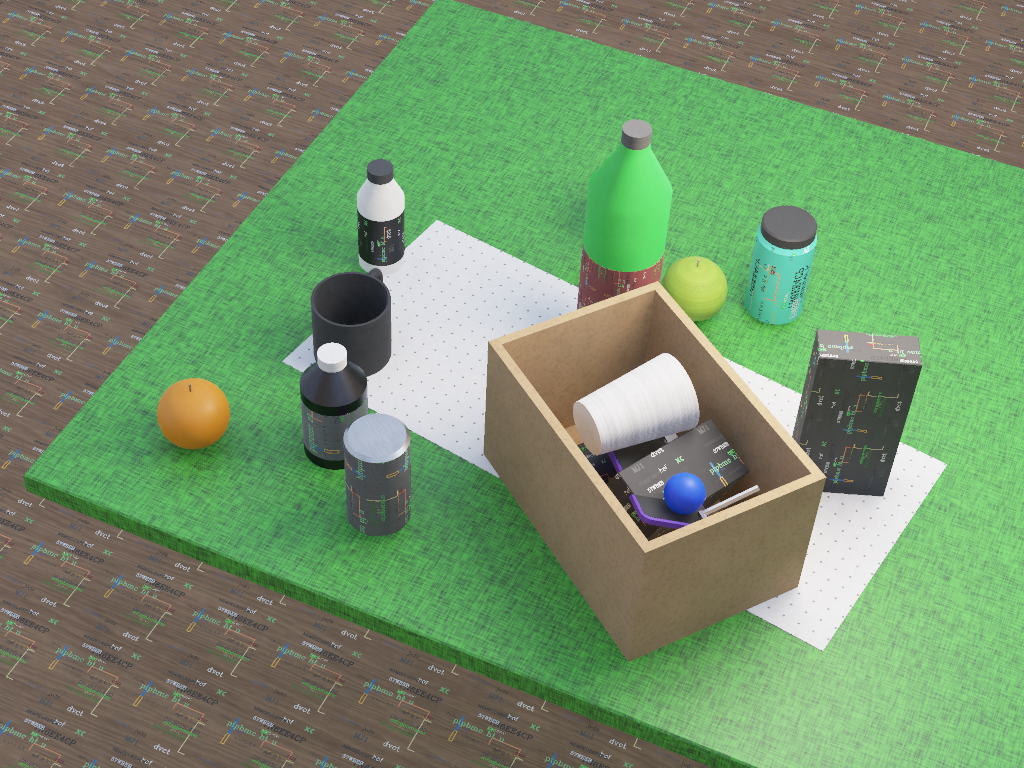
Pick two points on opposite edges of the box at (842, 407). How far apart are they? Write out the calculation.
Real size ≈ 10.9 cm
Opposite edges: (801, 398), (905, 422)
Size in the image = sqrt((905 - 801)^2 + (422 - 398)^2) = 107 px
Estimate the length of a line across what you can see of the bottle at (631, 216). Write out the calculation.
Real size ≈ 8.5 cm
Opposite edges: (586, 212), (668, 220)
Size in the image = sqrt((668 - 586)^2 + (220 - 212)^2) = 82 px
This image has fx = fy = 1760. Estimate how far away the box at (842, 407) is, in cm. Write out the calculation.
Distance from the camera = focal length * real size / size in the image = 1760 * 10.9 / 107 = 179.3 cm
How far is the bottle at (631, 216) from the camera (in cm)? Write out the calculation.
Distance from the camera = focal length * real size / size in the image = 1760 * 8.5 / 82 = 182.4 cm
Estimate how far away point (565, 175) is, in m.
2.206
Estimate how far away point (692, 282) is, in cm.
198.3
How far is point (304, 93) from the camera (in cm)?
383.4
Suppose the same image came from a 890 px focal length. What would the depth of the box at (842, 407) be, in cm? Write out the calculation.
Distance from the camera = focal length * real size / size in the image = 890 * 10.9 / 107 = 90.7 cm
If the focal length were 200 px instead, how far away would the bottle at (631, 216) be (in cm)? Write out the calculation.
Distance from the camera = focal length * real size / size in the image = 200 * 8.5 / 82 = 20.7 cm
